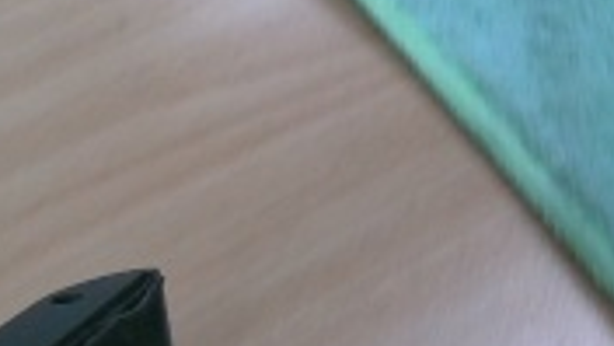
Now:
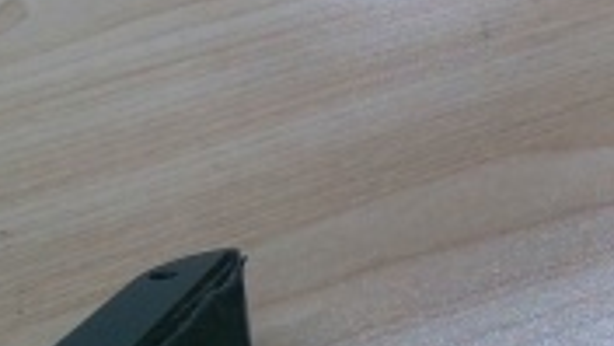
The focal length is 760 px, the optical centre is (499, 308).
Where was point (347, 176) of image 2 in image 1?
[17, 147]
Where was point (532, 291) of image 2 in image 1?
[157, 199]
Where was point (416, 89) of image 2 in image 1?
[69, 75]
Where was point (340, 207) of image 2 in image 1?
[12, 170]
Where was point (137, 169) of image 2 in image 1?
out of view
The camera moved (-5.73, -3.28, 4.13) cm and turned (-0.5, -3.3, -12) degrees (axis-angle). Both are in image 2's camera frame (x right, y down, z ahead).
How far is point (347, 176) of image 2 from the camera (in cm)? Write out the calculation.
In image 1: (17, 147)
Lens distortion: small
Corrected for the turn = (17, 147) rotated by (0.5, 3.3, 12) degrees = (118, 56)
Disparity in x = 118 - 347 = -229 px
Pixels from centre = 118 - 499 = -381 px
Depth = (focal length × move right - pixels from centre × move ahead) / disparity = (760 × (-5.73) - (-381) × 4.13) / (-229) = (-4354.8 - (-1573.53)) / (-229) = -2781.27 / (-229) = 12.1 cm
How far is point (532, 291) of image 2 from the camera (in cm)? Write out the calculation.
In image 1: (157, 199)
Lens distortion: small
Corrected for the turn = (157, 199) rotated by (0.5, 3.3, 12) degrees = (237, 132)
Disparity in x = 237 - 532 = -295 px
Pixels from centre = 237 - 499 = -262 px
Depth = (focal length × move right - pixels from centre × move ahead) / disparity = (760 × (-5.73) - (-262) × 4.13) / (-295) = (-4354.8 - (-1082.06)) / (-295) = -3272.74 / (-295) = 11.1 cm
